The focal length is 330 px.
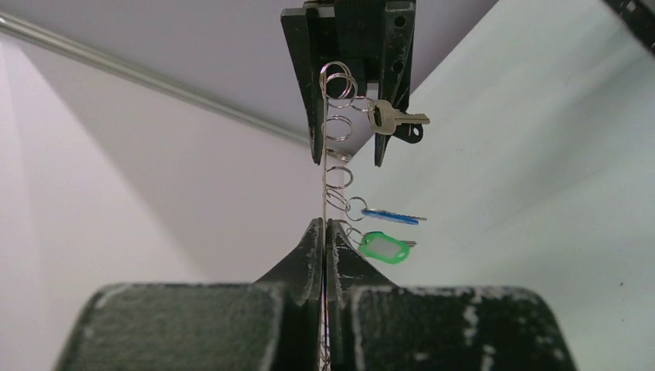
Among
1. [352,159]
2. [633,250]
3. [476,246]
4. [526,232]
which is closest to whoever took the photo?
[633,250]

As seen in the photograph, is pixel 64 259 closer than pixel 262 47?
Yes

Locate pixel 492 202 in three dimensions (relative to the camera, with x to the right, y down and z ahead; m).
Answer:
(0.256, 0.026, 0.522)

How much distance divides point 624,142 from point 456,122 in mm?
299

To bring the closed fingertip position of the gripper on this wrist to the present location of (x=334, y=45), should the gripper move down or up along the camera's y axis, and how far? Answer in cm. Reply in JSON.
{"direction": "up", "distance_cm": 14.1}

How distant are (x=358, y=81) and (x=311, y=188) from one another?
676 mm

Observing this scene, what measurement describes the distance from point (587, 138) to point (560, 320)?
228 millimetres

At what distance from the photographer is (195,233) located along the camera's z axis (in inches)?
29.16

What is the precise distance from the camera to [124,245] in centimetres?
65.8

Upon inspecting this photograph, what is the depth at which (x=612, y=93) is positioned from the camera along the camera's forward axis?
1.349ft

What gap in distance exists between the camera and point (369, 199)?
34.01 inches

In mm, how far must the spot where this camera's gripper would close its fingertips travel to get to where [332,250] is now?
44

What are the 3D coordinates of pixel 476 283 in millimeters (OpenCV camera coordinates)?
(223, 147, 500)

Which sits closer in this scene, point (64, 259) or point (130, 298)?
point (130, 298)

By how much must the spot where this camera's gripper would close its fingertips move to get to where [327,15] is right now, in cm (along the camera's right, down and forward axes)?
(-0.1, -15.6, 11.8)

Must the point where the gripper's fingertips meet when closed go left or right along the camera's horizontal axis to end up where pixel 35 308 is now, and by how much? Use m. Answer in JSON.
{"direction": "left", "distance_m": 0.486}

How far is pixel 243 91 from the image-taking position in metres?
0.915

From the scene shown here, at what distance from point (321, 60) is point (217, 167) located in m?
0.630

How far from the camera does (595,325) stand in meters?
0.353

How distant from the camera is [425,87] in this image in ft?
2.591

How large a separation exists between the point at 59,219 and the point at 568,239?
83.5 cm

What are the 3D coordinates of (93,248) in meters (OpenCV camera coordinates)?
(-0.452, 0.119, 0.628)

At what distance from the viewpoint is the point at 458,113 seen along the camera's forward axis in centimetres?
65.9

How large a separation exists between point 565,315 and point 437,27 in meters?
0.626

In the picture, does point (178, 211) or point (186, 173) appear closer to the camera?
point (178, 211)

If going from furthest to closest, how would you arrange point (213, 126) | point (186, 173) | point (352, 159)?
point (352, 159), point (213, 126), point (186, 173)

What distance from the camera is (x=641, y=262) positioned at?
0.336 m
